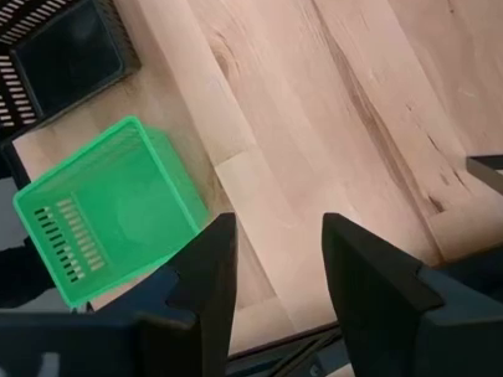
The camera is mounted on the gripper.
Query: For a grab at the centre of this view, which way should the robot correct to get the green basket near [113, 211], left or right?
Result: left
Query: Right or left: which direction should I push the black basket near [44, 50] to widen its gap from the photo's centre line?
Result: left
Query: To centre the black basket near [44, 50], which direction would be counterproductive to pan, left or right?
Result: right
